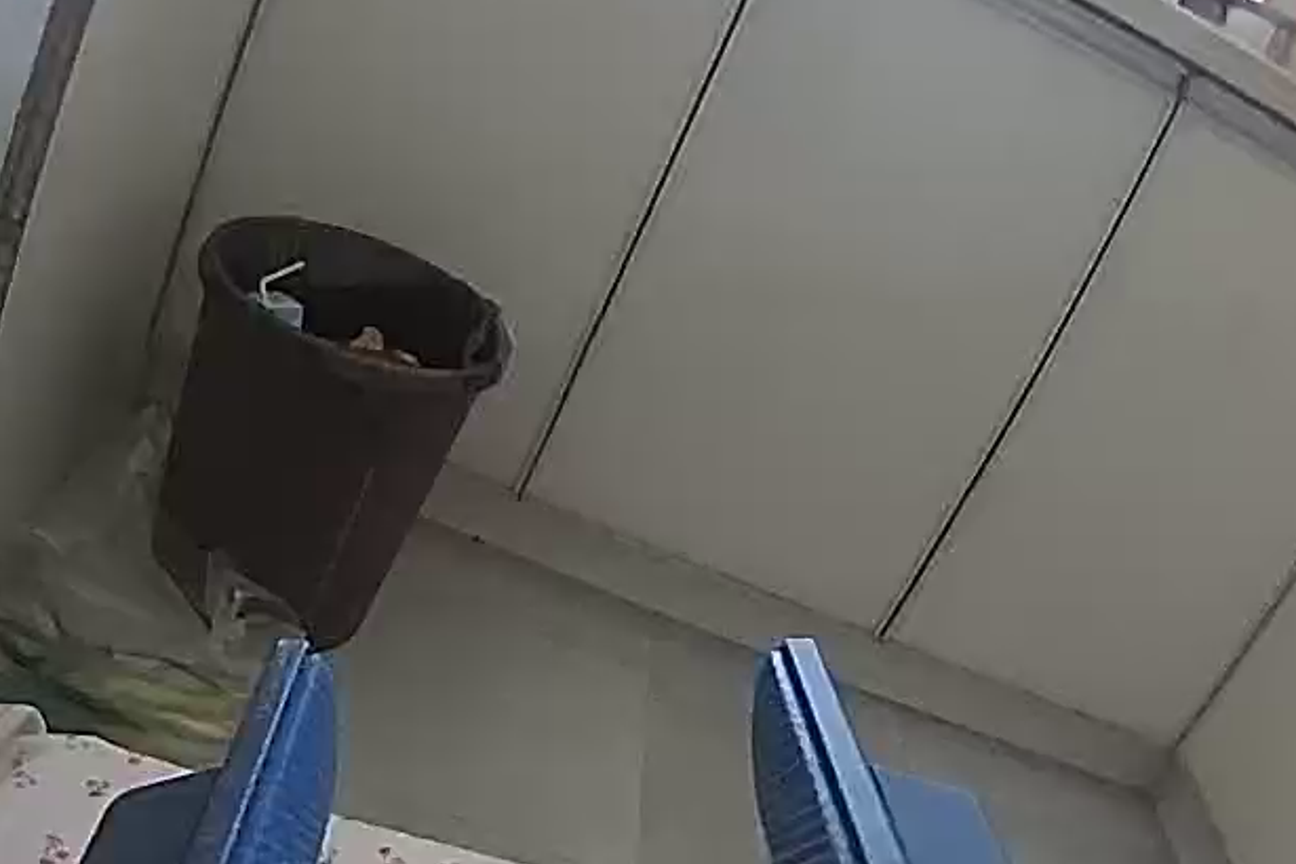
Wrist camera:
Tell me if the dark waste bin is wider than 40 cm.
no
distance from camera to the dark waste bin?
96.1 cm
